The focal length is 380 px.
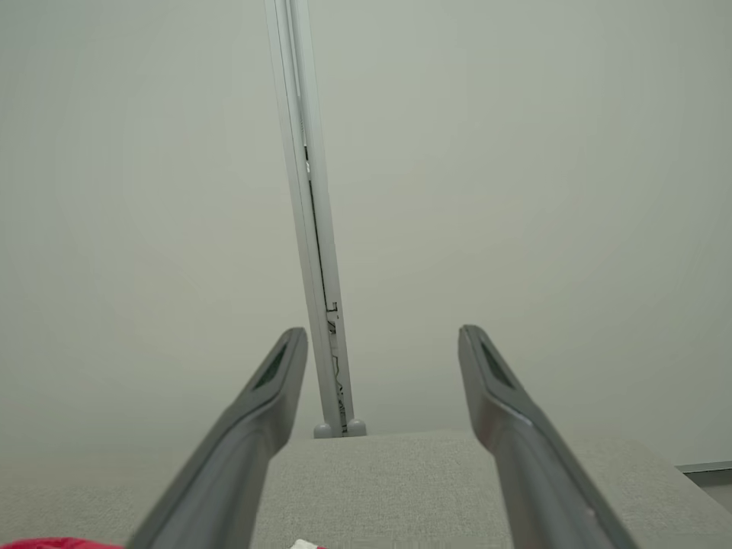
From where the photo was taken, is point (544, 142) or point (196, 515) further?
point (544, 142)

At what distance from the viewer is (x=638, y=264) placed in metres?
0.700

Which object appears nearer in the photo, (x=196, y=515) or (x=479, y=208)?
(x=196, y=515)

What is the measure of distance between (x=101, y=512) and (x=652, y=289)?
0.922m

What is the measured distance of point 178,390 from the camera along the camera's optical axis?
2.605 ft

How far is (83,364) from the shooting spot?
79.0 centimetres

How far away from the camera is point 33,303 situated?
76.5 centimetres

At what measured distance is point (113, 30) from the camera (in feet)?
2.168

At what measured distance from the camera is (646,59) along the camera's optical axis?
643 millimetres

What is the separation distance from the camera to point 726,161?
2.144 feet

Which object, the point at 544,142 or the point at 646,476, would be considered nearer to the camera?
the point at 646,476

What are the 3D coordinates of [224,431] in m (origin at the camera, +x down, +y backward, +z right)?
(0.034, -0.082, -0.031)

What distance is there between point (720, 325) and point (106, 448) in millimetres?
1294

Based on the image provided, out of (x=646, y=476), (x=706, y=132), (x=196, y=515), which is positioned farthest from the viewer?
(x=706, y=132)

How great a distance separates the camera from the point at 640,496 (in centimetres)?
34.7

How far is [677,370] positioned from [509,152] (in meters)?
0.554

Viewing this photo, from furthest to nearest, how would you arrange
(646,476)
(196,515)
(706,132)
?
(706,132) > (646,476) > (196,515)

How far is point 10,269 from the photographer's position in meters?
0.749

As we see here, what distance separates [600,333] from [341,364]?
52.7cm

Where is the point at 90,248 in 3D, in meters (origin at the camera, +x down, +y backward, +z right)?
(-0.051, -0.746, -0.550)

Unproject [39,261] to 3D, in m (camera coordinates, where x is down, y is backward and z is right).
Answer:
(-0.027, -0.748, -0.658)

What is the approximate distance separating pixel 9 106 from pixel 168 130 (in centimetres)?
29.9

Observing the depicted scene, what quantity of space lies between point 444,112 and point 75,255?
77.6cm
